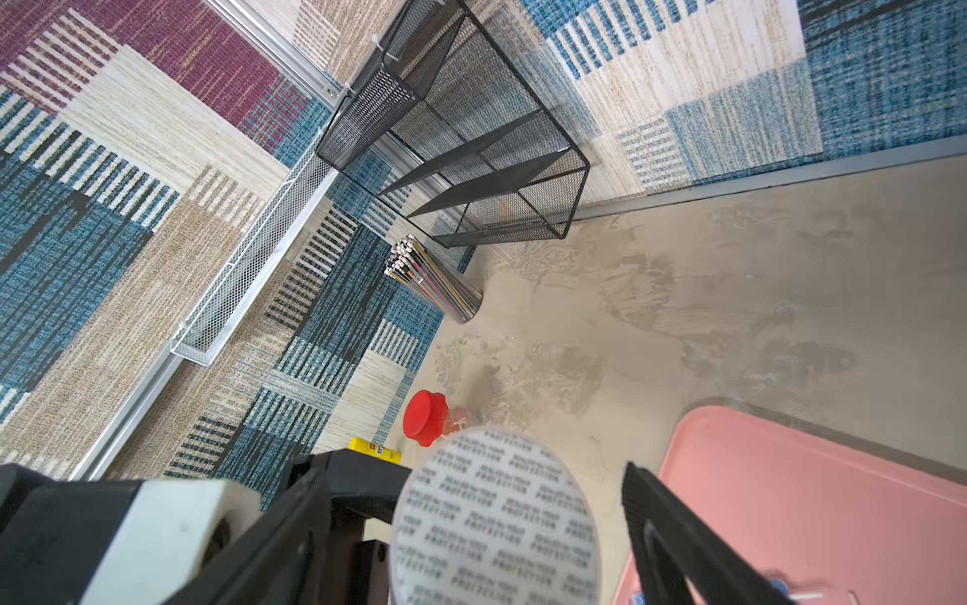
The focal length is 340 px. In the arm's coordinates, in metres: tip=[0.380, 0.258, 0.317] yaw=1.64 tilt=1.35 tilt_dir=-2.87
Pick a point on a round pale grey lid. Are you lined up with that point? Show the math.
Round pale grey lid: pixel (495, 538)
Spot straight below the gripper: (480, 493)
Gap right in the image ≈ 0.010 m
Gap up in the image ≈ -0.012 m
Image right, in the arm's axes = (cos(yaw), sin(yaw)) = (cos(1.64), sin(1.64)) = (-0.069, 0.998)
Image up, in the arm's axes = (-sin(yaw), cos(yaw)) = (-0.998, -0.069)
Move = gap right × image right + gap up × image up = 0.010 × (-0.069, 0.998) + (-0.012) × (-0.998, -0.069) = (0.011, 0.011) m
New position = tip + move = (0.380, 0.258) + (0.011, 0.011) = (0.391, 0.269) m
Length of the move = √(0.011² + 0.011²) = 0.016 m
Lined up (within 0.02 m)? 0.016 < 0.02, so yes
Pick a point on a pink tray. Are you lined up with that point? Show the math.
Pink tray: pixel (831, 518)
Spot straight below the gripper: (480, 493)
Gap right in the image ≈ 0.070 m
Gap up in the image ≈ 0.043 m, ignoring height (the point only appears below the landing spot because of the viewpoint)
Image right, in the arm's axes = (cos(yaw), sin(yaw)) = (cos(1.64), sin(1.64)) = (-0.069, 0.998)
Image up, in the arm's axes = (-sin(yaw), cos(yaw)) = (-0.998, -0.069)
Move = gap right × image right + gap up × image up = 0.070 × (-0.069, 0.998) + 0.043 × (-0.998, -0.069) = (-0.048, 0.067) m
New position = tip + move = (0.380, 0.258) + (-0.048, 0.067) = (0.332, 0.325) m
Length of the move = √((-0.048)² + 0.067²) = 0.082 m
Lined up (within 0.02 m)? 0.082 ≥ 0.02, so no
